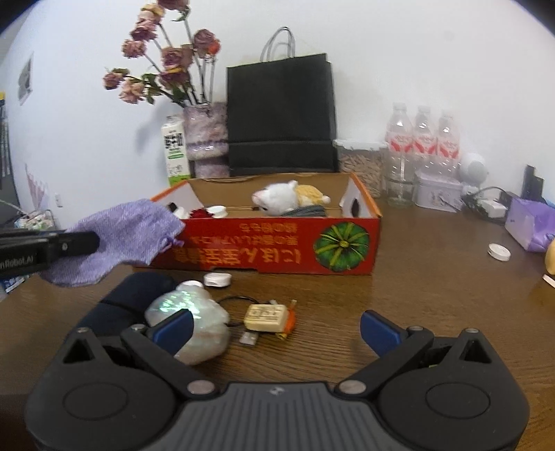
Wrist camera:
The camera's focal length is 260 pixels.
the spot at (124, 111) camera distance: 75.1 cm
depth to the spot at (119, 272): 31.8 cm
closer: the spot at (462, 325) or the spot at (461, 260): the spot at (462, 325)
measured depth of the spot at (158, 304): 17.0 cm
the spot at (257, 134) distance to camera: 55.5 cm
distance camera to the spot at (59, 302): 25.4 cm
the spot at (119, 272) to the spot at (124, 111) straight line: 79.9 cm
